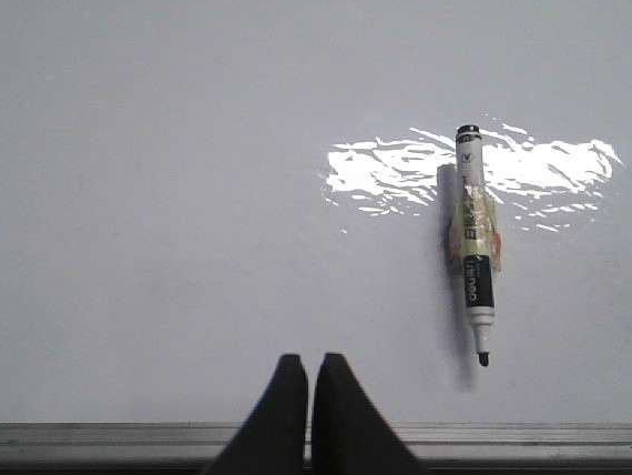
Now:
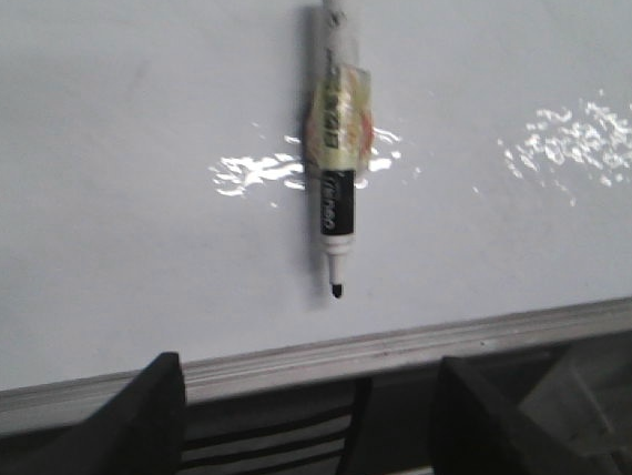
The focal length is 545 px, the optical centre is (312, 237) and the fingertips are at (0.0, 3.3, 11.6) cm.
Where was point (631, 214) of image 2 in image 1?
out of view
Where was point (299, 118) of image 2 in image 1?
[443, 234]
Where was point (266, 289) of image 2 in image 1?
[421, 364]
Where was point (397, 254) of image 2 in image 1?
[533, 350]
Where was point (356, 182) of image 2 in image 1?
[492, 269]
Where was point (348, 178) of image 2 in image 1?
[485, 262]
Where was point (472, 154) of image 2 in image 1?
[587, 272]
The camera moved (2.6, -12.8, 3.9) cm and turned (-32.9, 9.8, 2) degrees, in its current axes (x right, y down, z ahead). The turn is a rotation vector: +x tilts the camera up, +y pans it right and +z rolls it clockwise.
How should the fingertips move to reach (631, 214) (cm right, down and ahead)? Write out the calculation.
In image 1: out of view, so can't triangulate
Estimated depth ≈ 28.4 cm
Right of the camera ≈ 16.4 cm
Down from the camera ≈ -1.2 cm
From the fingertips = (right, down, depth) - fingertips = (16.4, -1.2, 28.4) - (0.0, 3.3, 11.6) = (16.4, -4.5, 16.8) cm
If I closed now, would that point be between the fingertips? no
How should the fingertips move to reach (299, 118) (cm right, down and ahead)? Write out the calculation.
In image 1: (443, 234)
Lens distortion: small
Corrected for the turn = (443, 234) rotated by (32.9, -9.8, -2) degrees = (354, -119)
Parallax in y = -119 - 118 = -237 px
Pixels from centre = -119 - 237 = -356 px
Depth = (focal length · move down - pixels from centre · move ahead) / parallax = (545 · (-12.8) - (-356) · 3.9) / (-237) = (-6976 - (-1388.4)) / (-237) = -5587.6 / (-237) = 23.6 cm
Right of the camera = (x - centre x) · depth / focal length = (299 - 312) · 23.6 / 545 = -0.6 cm
Down from the camera = (y - centre y) · depth / focal length = (118 - 237) · 23.6 / 545 = -5.2 cm
From the fingertips = (right, down, depth) - fingertips = (-0.6, -5.2, 23.6) - (0.0, 3.3, 11.6) = (-0.6, -8.5, 12.0) cm
If I closed now, would that point be between the fingertips? no
